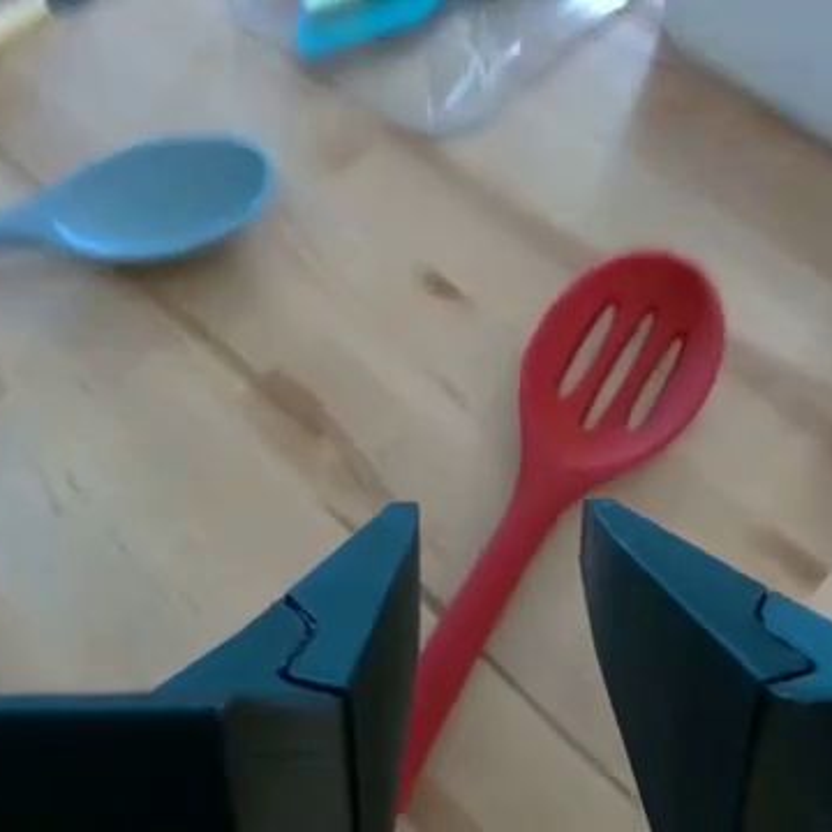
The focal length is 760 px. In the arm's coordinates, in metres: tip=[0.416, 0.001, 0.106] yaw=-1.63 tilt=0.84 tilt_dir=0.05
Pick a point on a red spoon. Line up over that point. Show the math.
Red spoon: pixel (592, 437)
Where the gripper would land: (532, 663)
Offset right in the picture ≈ 0.021 m
Offset up in the picture ≈ 0.062 m
Picture right, in the arm's axes = (cos(yaw), sin(yaw)) = (cos(-1.63), sin(-1.63)) = (-0.059, -0.998)
Picture up, in the arm's axes = (-sin(yaw), cos(yaw)) = (0.998, -0.059)
Move = offset right × picture right + offset up × picture up = 0.021 × (-0.059, -0.998) + 0.062 × (0.998, -0.059) = (0.061, -0.025) m
Target = tip + move = (0.416, 0.001) + (0.061, -0.025) = (0.477, -0.024) m
Length of the move = √(0.061² + (-0.025)²) = 0.066 m
Lined up before the move (within 0.02 m)? 0.066 ≥ 0.02, so no
